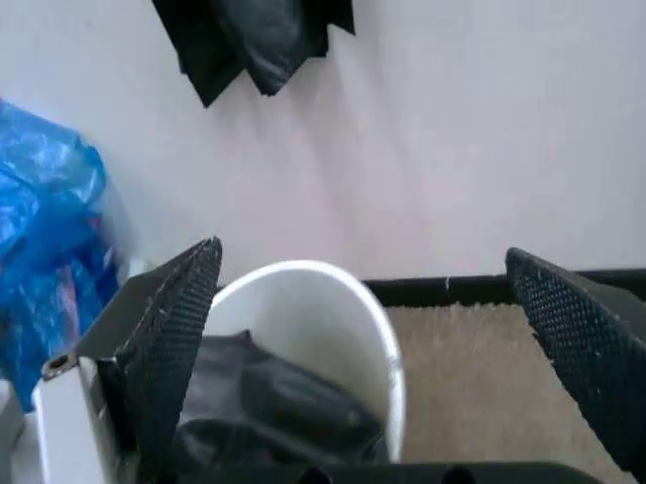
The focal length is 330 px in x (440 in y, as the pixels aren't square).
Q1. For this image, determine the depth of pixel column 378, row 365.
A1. The depth is 0.315 m.

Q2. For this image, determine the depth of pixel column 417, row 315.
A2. The depth is 0.628 m.

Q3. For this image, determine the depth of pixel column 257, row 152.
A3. The depth is 0.554 m.

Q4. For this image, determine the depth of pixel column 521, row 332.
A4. The depth is 0.546 m.

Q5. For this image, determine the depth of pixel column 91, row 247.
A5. The depth is 0.701 m.

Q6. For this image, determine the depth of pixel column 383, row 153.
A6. The depth is 0.500 m.

